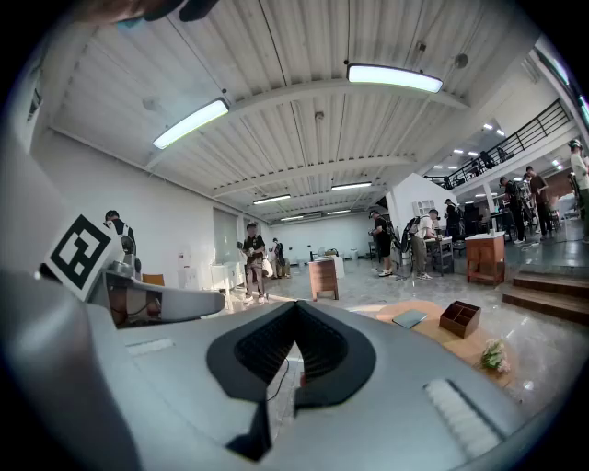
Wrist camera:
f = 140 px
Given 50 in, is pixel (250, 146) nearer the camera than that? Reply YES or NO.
NO
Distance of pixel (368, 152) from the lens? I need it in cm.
254.6 cm
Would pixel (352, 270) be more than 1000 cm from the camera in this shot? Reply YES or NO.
NO
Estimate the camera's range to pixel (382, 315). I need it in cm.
82.7 cm
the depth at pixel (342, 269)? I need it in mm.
3790 mm
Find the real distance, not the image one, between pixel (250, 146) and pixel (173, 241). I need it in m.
2.458 m
